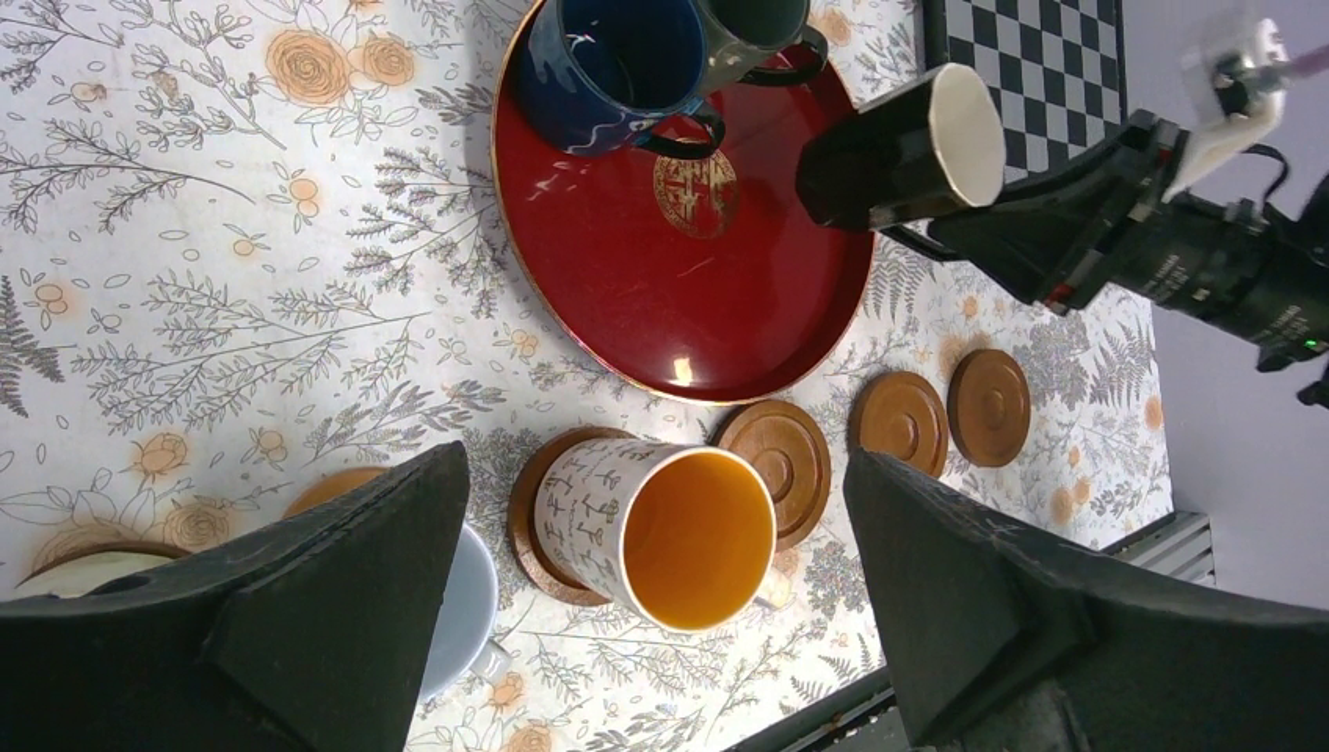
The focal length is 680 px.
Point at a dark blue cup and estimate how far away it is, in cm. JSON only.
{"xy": [611, 71], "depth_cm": 43.1}
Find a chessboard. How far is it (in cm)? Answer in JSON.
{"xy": [1039, 46], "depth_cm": 65.4}
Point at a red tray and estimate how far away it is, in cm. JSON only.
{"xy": [690, 274], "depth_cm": 46.2}
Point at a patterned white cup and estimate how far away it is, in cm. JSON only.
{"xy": [652, 555], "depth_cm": 38.7}
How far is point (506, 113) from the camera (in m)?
0.394
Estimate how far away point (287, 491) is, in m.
0.341
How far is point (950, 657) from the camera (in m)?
0.097
